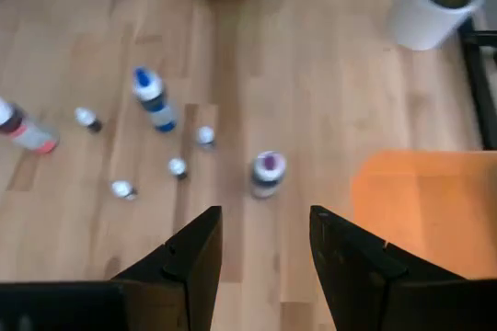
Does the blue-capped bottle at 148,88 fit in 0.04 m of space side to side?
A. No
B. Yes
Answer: B
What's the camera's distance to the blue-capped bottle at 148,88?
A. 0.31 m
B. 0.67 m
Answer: A
